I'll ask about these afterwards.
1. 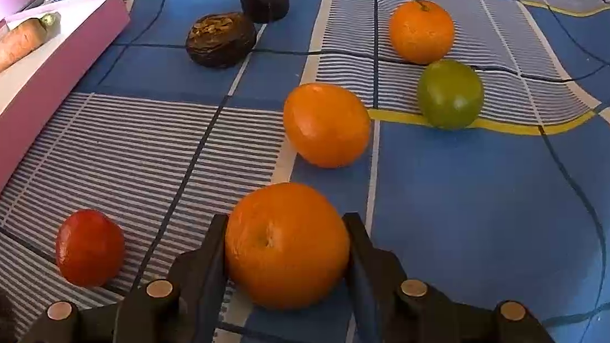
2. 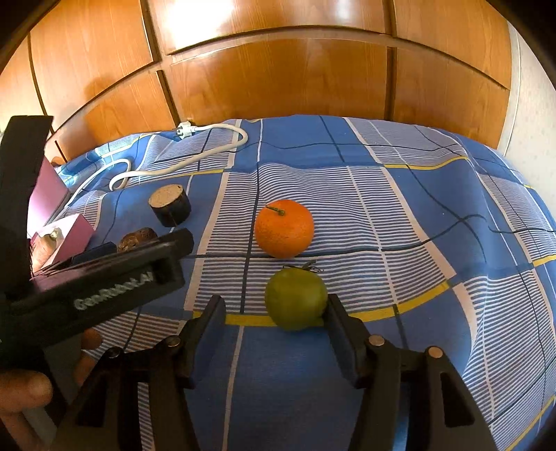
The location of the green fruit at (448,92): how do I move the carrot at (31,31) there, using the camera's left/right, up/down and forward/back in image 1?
right 300 mm, down 72 mm, back 94 mm
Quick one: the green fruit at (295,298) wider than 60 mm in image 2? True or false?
false
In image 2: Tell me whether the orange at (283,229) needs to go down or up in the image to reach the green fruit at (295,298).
down
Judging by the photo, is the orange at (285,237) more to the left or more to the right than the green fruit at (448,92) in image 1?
left
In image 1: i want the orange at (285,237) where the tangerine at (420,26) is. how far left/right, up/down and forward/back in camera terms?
right 74 mm, up 88 mm, forward 77 mm
